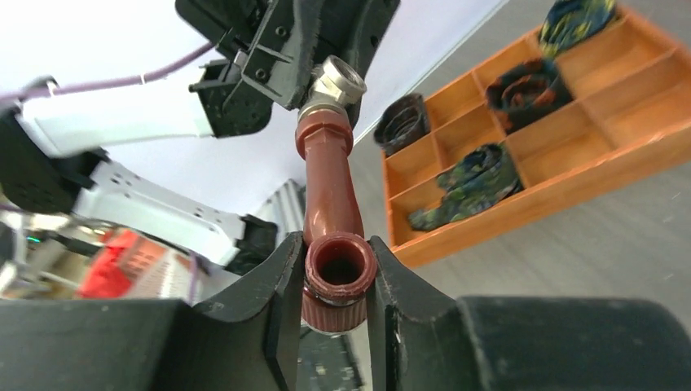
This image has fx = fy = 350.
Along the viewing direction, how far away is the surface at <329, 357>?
470 millimetres
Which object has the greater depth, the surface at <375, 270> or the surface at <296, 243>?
the surface at <296, 243>
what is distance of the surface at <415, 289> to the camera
86 millimetres
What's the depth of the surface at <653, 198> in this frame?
321 millimetres
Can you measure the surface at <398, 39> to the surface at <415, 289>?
747 millimetres
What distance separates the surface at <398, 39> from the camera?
734 millimetres
